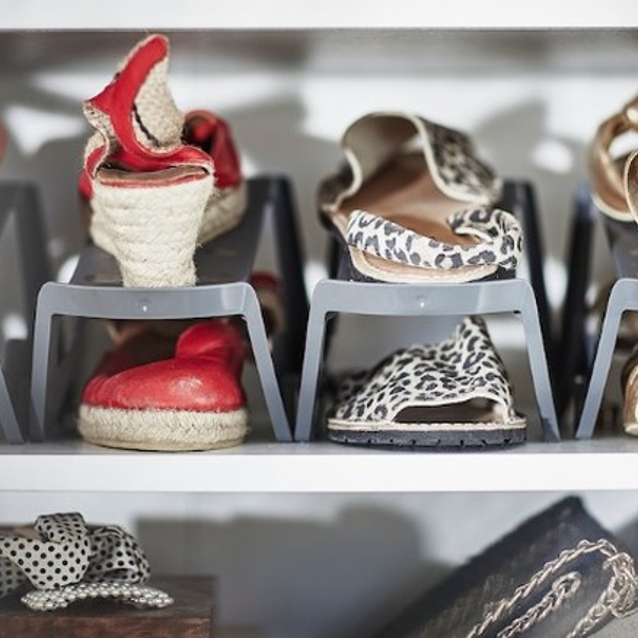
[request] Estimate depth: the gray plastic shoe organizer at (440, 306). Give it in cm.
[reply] Around 105 cm.
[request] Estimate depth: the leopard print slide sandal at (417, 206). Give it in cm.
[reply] Around 111 cm.
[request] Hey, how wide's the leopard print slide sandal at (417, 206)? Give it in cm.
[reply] Roughly 9 cm.
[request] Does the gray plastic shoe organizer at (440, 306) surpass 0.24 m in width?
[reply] no
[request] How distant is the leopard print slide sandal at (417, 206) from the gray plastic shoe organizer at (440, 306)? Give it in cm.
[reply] Around 8 cm.
